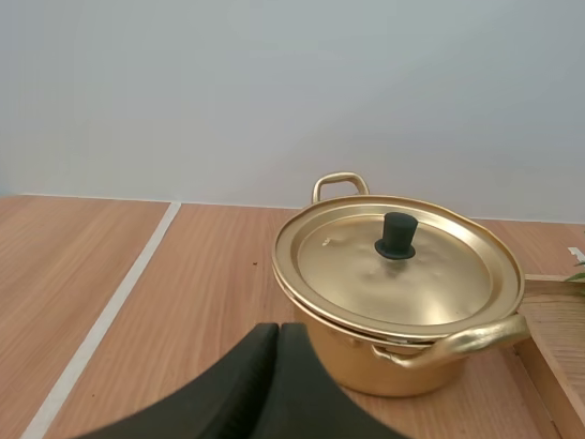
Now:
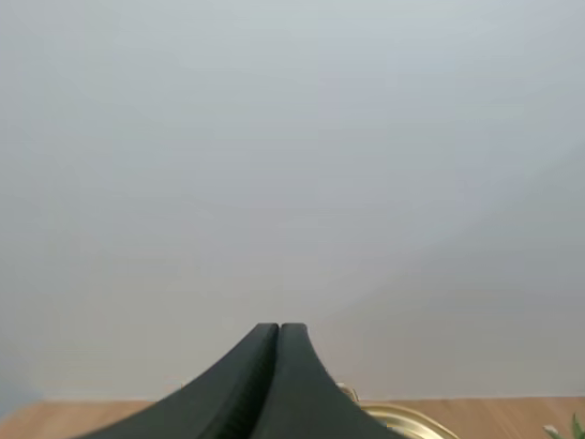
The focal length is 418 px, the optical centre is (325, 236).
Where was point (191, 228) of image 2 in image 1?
out of view
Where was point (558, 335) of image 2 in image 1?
out of view
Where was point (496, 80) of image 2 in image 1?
out of view
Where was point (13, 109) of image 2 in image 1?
out of view
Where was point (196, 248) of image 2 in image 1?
out of view
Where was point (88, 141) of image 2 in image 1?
out of view
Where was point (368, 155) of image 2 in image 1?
out of view
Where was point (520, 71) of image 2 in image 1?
out of view
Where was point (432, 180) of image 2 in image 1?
out of view
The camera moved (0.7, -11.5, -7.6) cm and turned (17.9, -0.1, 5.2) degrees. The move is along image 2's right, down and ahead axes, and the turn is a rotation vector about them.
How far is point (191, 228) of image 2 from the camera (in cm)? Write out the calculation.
Match in image 1: out of view, so can't triangulate
Estimated depth: about 48.5 cm
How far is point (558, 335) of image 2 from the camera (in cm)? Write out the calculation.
Match in image 1: out of view, so can't triangulate
Estimated depth: about 53.5 cm
